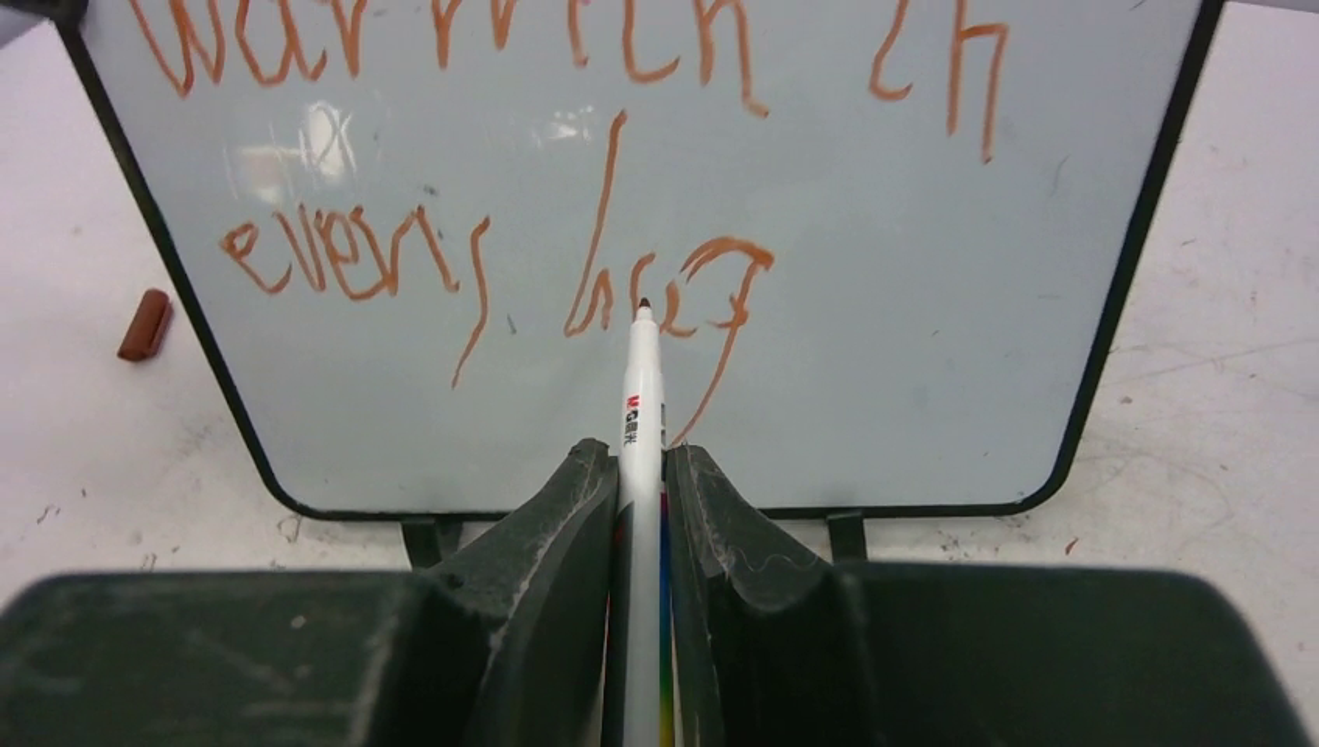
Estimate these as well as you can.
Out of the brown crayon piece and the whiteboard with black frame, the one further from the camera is the brown crayon piece.
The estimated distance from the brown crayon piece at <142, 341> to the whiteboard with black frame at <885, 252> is three hundred fifty-one millimetres.
